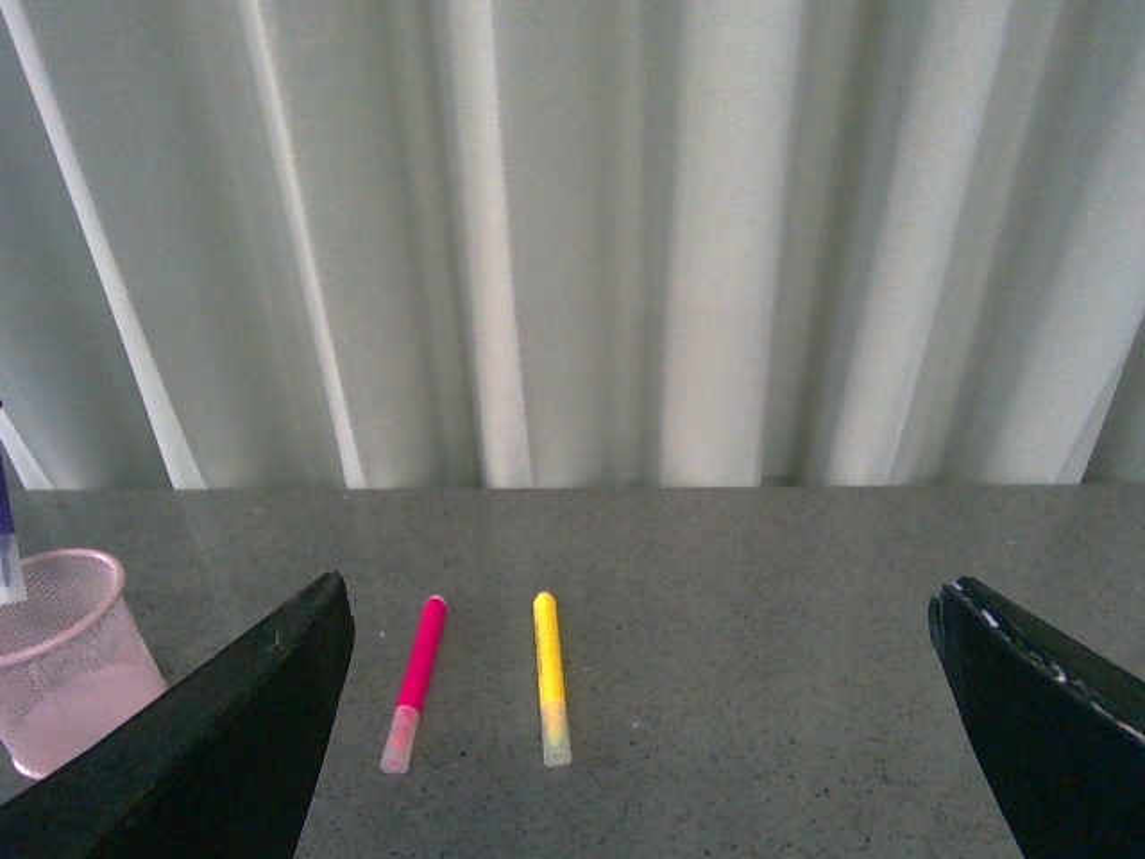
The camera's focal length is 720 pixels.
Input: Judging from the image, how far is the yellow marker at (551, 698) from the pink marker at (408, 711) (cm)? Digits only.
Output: 8.6
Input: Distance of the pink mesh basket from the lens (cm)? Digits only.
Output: 36.1
